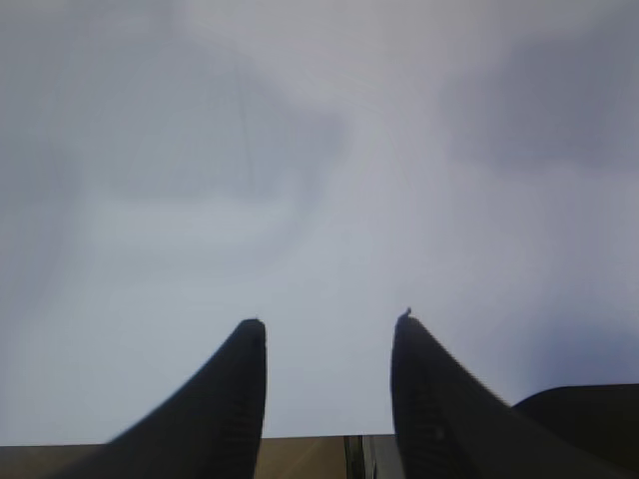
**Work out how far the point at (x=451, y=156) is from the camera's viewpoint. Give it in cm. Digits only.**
24.9

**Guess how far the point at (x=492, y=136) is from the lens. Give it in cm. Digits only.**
24.7

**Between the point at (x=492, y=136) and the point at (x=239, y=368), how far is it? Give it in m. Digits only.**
0.198

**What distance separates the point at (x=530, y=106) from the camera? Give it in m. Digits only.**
0.244

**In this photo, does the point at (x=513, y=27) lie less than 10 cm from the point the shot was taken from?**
No

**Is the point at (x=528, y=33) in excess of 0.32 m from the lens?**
No

